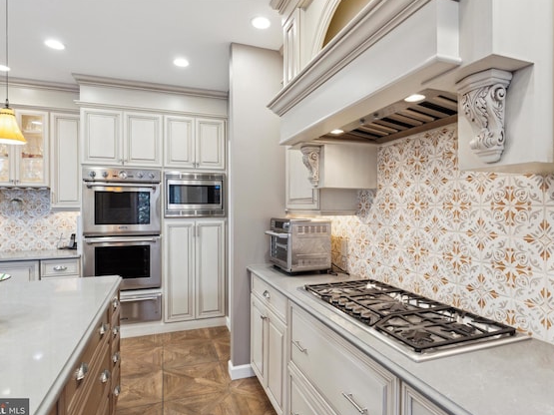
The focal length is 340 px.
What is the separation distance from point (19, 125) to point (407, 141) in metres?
3.70

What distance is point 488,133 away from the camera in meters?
0.91

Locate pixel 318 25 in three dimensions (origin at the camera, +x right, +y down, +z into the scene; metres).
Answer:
(0.22, -0.96, 1.76)

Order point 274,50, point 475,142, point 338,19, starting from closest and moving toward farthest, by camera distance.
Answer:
point 475,142, point 338,19, point 274,50

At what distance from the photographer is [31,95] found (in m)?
3.49

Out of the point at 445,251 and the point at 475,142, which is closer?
the point at 475,142

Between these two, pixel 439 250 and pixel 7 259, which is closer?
pixel 439 250

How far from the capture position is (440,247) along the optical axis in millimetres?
1564

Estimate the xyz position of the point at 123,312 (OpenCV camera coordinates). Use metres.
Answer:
(-1.59, 1.09, 3.50)

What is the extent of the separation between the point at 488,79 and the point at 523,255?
0.68m

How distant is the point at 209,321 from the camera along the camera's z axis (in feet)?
12.5

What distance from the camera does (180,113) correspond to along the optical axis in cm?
367

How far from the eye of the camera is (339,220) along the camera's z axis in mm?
2463

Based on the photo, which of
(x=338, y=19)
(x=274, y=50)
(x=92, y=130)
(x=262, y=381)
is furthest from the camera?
(x=92, y=130)

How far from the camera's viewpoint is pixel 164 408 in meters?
2.30

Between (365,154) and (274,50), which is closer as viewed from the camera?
(365,154)

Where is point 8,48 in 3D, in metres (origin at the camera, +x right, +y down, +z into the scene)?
(-2.21, -1.31, 2.79)

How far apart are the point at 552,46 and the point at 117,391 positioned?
8.16 ft

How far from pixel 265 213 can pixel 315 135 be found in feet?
3.56

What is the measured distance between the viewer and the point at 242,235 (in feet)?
8.69

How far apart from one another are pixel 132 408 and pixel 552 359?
2405mm

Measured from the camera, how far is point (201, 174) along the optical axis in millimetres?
3701

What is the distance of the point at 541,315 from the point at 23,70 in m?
4.27
